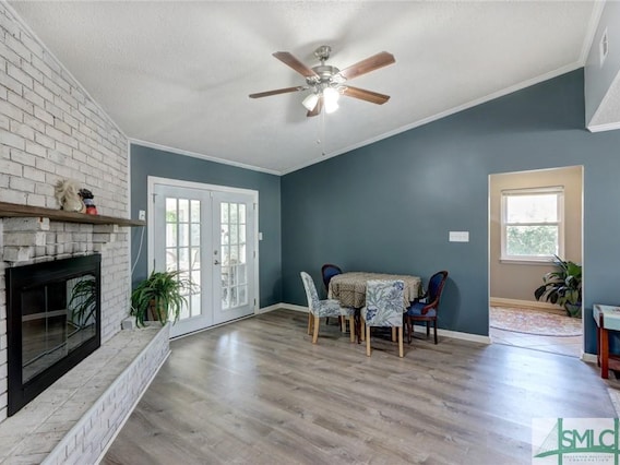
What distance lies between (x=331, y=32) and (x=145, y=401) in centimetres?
319

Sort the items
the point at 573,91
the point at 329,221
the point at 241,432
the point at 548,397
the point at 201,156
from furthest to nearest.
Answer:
the point at 329,221 > the point at 201,156 > the point at 573,91 > the point at 548,397 > the point at 241,432

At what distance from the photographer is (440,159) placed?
4.43m

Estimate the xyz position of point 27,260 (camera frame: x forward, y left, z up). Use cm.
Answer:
(181, 160, -16)

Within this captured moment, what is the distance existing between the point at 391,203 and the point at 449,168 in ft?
2.88

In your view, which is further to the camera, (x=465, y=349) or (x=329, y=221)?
(x=329, y=221)

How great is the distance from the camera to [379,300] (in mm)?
3629

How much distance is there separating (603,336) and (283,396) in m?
2.98

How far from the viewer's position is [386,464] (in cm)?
197

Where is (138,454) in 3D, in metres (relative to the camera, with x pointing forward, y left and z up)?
(1.99, 1.06, -1.37)

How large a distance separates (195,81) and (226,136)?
130 cm

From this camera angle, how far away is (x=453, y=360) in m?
3.55

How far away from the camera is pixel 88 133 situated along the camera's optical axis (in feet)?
9.12

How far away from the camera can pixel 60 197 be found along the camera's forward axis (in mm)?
2239

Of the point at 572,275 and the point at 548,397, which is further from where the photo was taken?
the point at 572,275

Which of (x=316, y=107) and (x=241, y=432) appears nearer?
(x=241, y=432)

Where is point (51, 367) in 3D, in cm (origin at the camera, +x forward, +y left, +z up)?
(212, 171, -89)

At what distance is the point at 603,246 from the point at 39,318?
194 inches

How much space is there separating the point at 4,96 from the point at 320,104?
2.20 meters

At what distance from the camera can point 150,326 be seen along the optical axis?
348cm

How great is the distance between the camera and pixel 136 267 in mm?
3830

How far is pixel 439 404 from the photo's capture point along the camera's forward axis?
8.67 feet

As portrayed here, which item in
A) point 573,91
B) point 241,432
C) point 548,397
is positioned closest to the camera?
point 241,432
